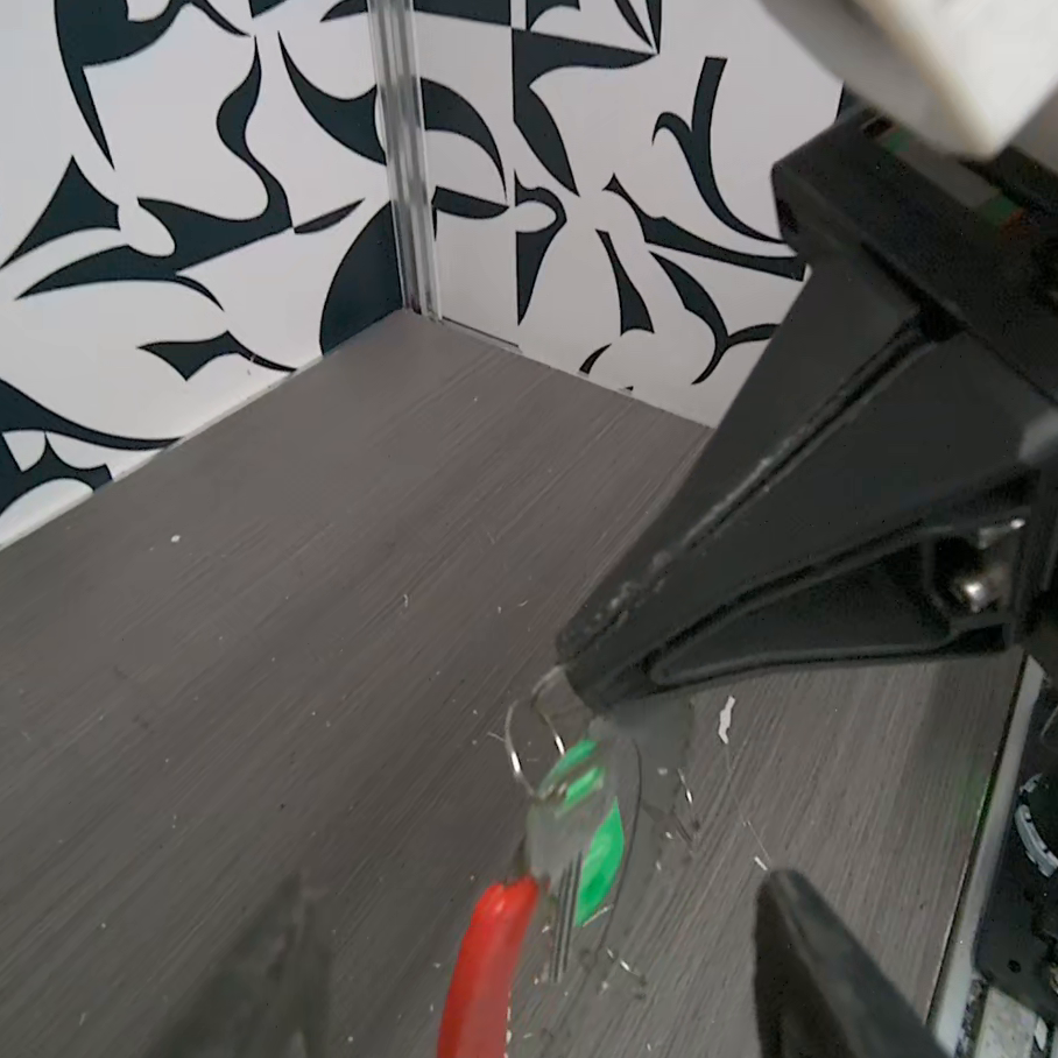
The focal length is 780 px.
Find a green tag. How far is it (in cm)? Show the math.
Location: (605, 852)
Edge pixels: (580, 925), (620, 811)
Apparent size = sqrt((620 - 580)^2 + (925 - 811)^2) = 121 px
Actual size: about 2.5 cm
Distance = focal length * actual size / apparent size = 780 * 2.5 / 121 = 16.1 cm
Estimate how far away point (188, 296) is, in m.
0.75
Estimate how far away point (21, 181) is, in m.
0.61
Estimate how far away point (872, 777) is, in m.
0.48
